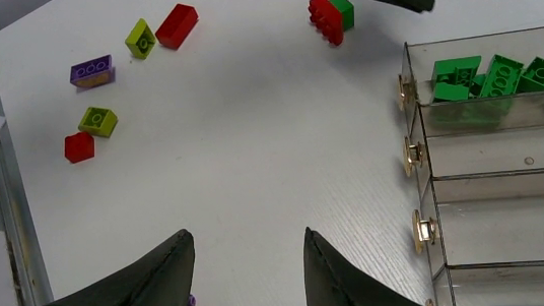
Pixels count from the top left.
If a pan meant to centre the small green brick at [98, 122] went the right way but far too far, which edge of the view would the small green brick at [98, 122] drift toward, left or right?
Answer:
Right
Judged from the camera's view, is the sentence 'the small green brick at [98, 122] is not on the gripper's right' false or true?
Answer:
True
